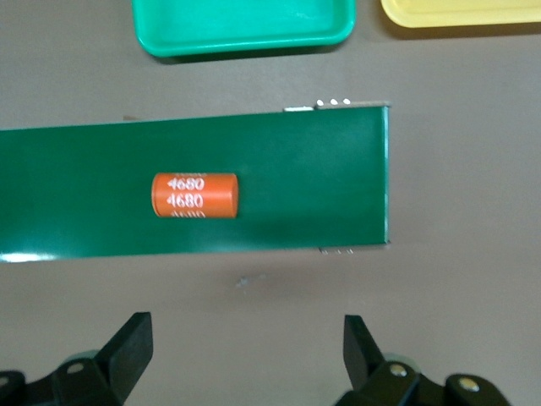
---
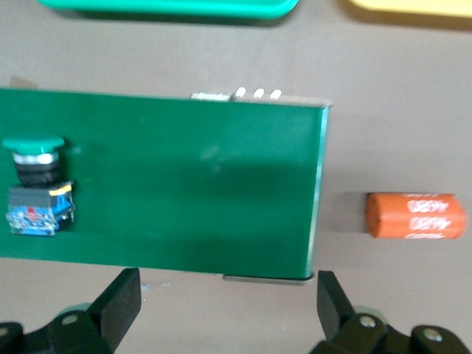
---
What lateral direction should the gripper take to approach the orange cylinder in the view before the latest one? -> left
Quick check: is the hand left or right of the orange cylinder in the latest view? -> left
